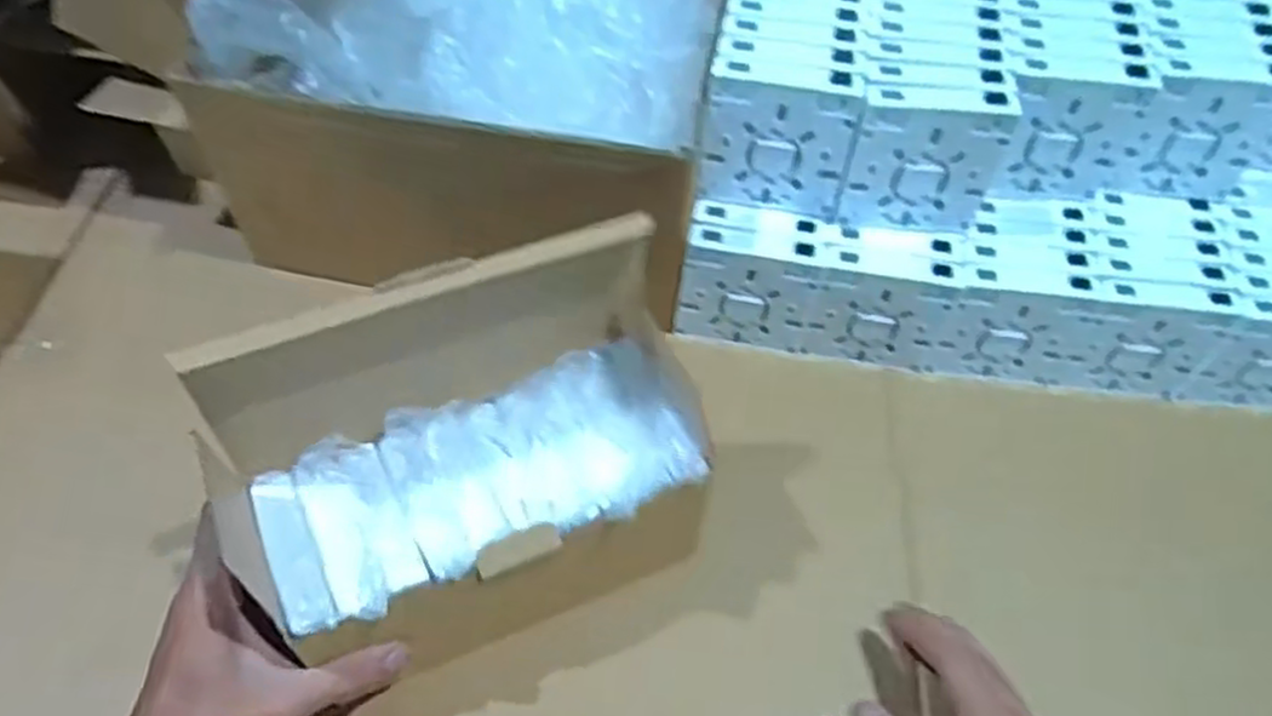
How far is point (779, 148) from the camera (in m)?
0.504
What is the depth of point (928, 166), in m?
0.501
